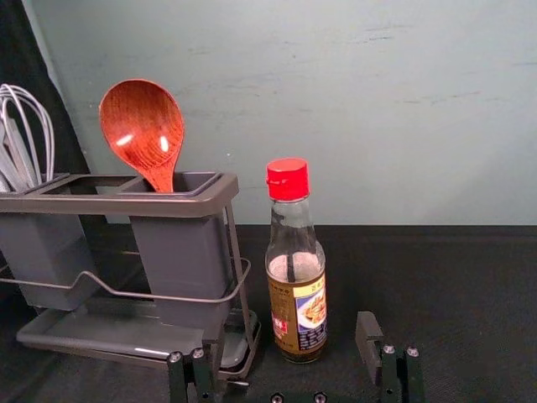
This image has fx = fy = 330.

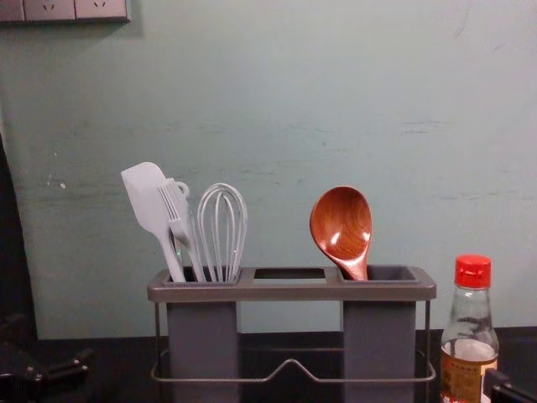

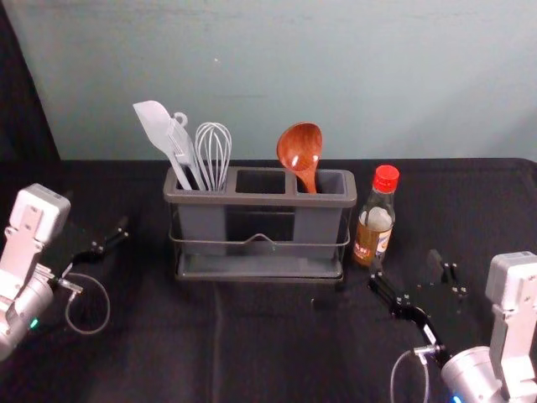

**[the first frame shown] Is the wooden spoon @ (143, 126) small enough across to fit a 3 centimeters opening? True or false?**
false

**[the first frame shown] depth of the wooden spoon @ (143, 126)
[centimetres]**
25.9

